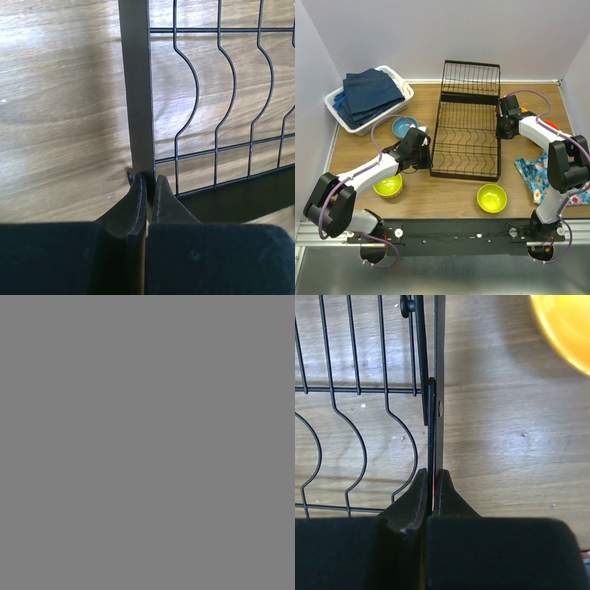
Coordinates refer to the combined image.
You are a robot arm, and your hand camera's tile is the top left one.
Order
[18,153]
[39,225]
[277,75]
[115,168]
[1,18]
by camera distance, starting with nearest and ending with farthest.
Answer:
[39,225] → [1,18] → [18,153] → [115,168] → [277,75]

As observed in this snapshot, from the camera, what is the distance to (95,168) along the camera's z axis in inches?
7.53

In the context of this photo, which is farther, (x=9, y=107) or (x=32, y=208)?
(x=32, y=208)

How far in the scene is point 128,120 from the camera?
0.584 feet

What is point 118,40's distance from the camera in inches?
6.64

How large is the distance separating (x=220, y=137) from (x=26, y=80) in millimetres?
162

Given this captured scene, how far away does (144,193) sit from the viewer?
112 mm

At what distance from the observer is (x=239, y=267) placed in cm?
2.9

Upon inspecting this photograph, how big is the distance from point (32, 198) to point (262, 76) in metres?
0.220

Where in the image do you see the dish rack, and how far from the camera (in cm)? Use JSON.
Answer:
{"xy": [134, 92], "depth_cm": 15.5}

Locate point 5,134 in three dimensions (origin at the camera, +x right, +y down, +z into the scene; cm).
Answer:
(-9.3, -0.9, 16.4)

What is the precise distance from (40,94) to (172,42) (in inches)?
3.99

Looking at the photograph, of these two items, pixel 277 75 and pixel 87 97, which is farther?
pixel 277 75

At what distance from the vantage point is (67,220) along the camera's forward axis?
19.7 centimetres

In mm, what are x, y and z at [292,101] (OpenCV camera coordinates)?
(151, -48, 238)

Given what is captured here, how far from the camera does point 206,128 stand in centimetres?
21.4

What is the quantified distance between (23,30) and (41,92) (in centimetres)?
3.7

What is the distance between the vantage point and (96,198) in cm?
19.9
